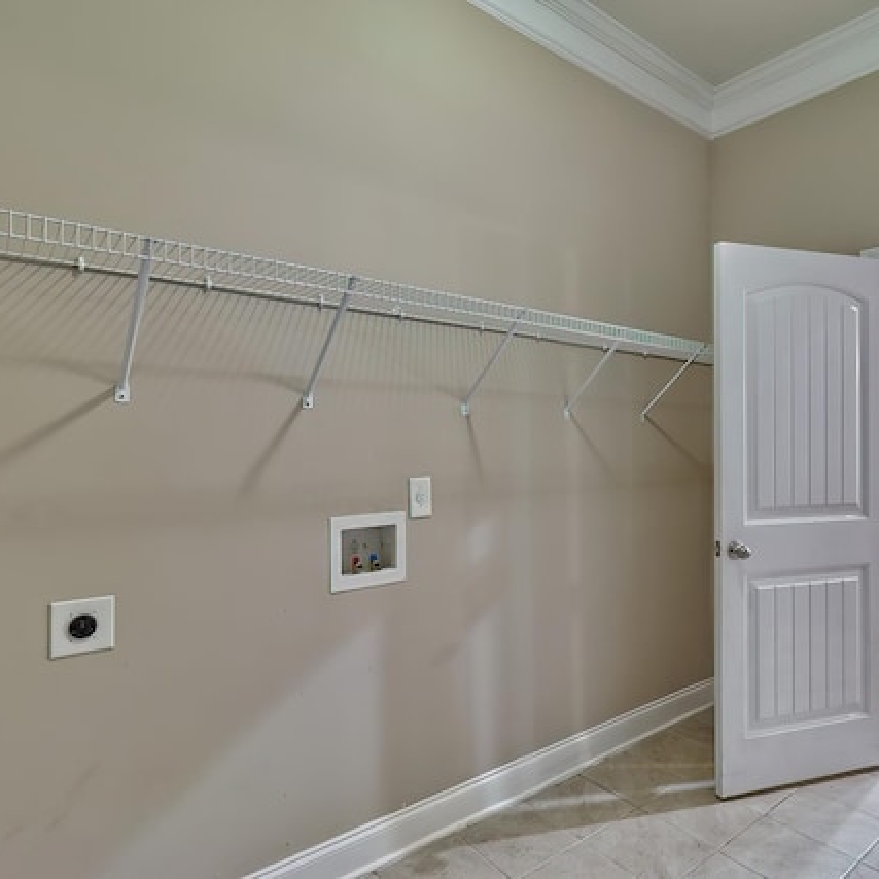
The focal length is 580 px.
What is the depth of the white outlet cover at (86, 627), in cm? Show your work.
Edges: (48, 627), (115, 627)
True size ≈ 15.2 cm
Size in pixels = 115 − 48 = 67 px
Distance from the camera = focal length × true size ÷ size in pixels = 580 × 15.2 ÷ 67 = 131.6 cm
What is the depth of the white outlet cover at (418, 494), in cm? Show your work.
Edges: (419, 476), (419, 518)
True size ≈ 13.8 cm
Size in pixels = 518 − 476 = 42 px
Distance from the camera = focal length × true size ÷ size in pixels = 580 × 13.8 ÷ 42 = 190.6 cm
